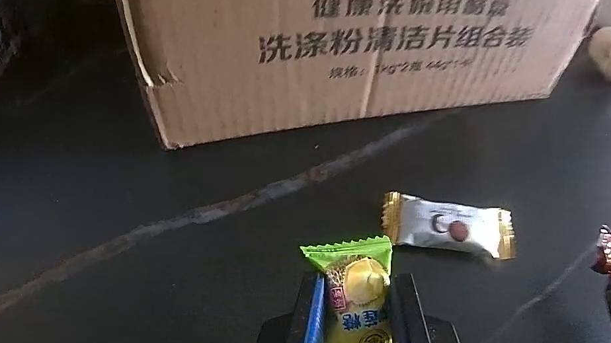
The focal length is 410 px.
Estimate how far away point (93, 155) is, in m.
0.179
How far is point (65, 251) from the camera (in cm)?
14.7
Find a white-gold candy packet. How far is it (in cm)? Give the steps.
Pixel: (414, 221)
Endpoints: (446, 249), (452, 203)
Apparent size = √((452 − 446)² + (249 − 203)²) = 46 px
True size ≈ 2.0 cm
Distance = focal length × true size / apparent size = 410 × 2.0 / 46 = 17.8 cm
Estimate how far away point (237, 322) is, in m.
0.142
